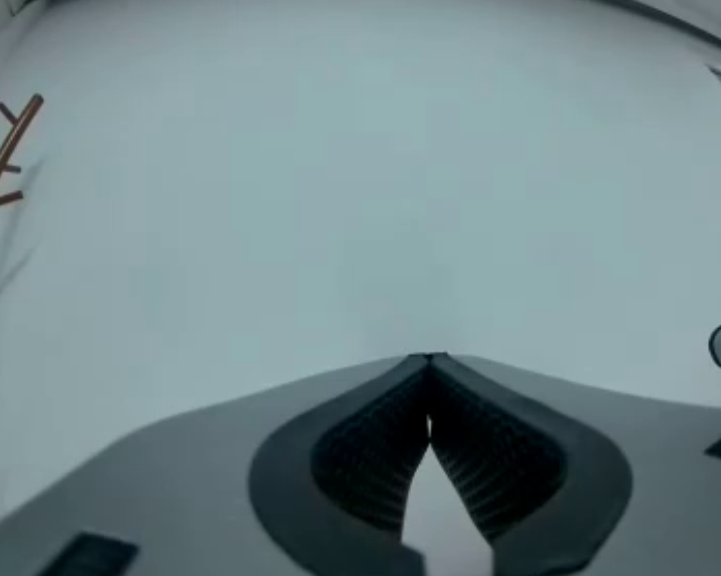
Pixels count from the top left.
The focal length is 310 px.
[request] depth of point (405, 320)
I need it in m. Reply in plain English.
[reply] Point (405, 320) has a depth from the camera of 0.582 m.
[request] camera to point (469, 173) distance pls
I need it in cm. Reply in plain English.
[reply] From the lens, point (469, 173) is about 66.9 cm away.
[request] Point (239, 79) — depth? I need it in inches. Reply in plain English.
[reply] Seen from the camera, point (239, 79) lies at a depth of 28.3 in.
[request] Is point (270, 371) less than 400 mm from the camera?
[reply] Nope.
